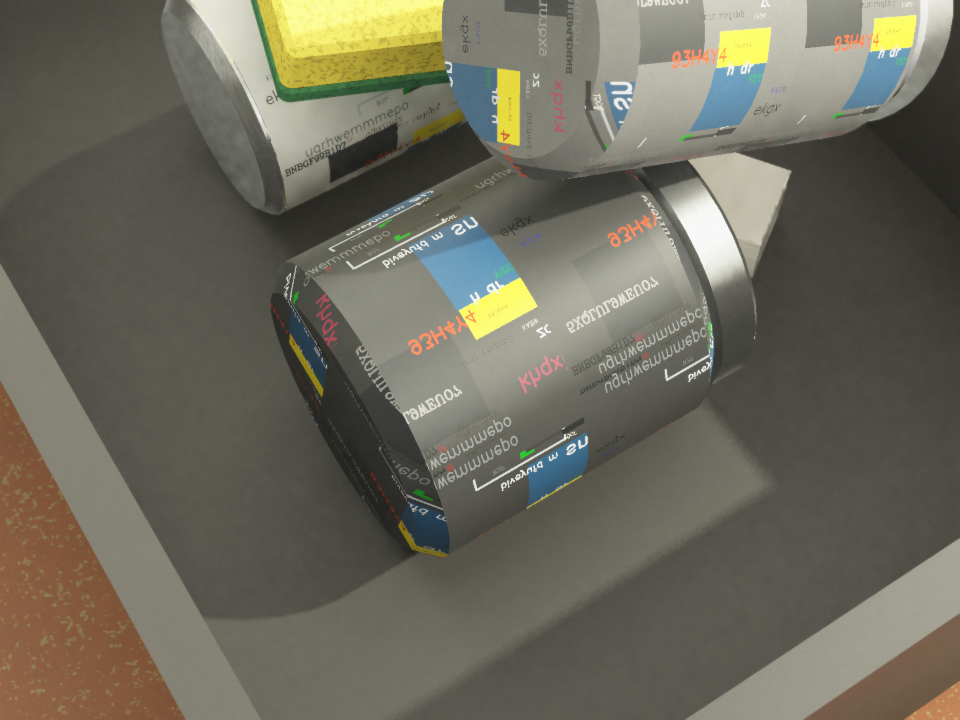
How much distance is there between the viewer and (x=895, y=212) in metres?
0.482

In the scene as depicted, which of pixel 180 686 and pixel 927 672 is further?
pixel 927 672

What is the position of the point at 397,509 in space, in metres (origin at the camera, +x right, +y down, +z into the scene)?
(-0.021, 0.039, 0.382)

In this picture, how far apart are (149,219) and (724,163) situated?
0.611ft

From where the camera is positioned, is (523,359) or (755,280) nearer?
(523,359)

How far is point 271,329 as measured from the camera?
45.8cm

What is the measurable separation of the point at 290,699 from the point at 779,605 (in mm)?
139

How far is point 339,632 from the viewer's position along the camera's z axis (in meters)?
0.409

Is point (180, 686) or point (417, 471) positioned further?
point (417, 471)

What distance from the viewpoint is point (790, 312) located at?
462 mm

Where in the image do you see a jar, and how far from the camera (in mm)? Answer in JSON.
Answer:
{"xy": [511, 337], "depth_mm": 359}

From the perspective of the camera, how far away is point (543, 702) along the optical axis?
0.399 m

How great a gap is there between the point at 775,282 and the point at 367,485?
0.153 m

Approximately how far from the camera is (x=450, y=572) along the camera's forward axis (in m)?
0.418

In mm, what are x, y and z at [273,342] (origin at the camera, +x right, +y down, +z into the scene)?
(-64, -5, 456)

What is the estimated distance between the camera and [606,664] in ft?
1.327

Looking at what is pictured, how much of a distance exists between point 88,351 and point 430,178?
0.408ft

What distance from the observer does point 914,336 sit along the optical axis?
458 mm
